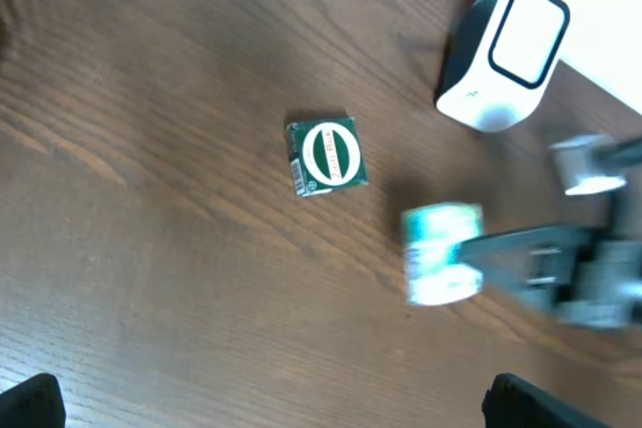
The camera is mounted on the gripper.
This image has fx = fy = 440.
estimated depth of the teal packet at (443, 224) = 12.7 inches
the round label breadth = 2.1 inches
